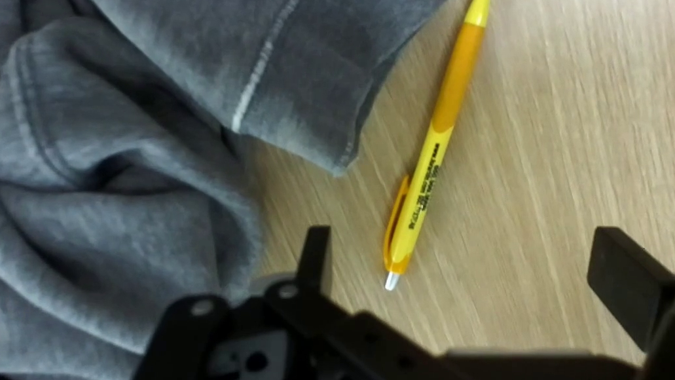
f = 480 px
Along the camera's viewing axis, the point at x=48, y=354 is 173 mm out.
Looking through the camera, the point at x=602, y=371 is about 88 mm away.
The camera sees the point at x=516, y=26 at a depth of 195 mm.
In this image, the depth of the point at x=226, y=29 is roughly 169 mm.
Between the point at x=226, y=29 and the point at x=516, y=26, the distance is 116 mm.
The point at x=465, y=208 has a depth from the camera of 219 mm.
